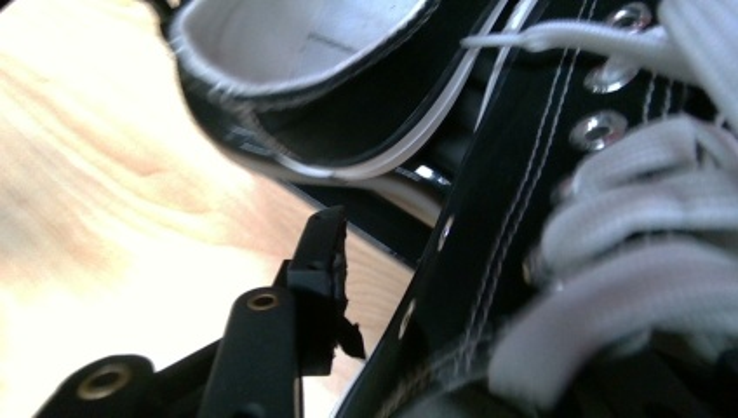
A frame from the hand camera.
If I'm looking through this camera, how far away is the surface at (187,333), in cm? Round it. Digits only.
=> 24
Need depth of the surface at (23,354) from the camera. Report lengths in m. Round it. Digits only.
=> 0.24
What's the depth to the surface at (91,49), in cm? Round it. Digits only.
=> 31
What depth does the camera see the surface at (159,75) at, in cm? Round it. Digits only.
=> 30
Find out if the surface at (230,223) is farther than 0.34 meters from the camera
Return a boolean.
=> False
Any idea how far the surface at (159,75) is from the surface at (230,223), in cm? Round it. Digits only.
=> 14
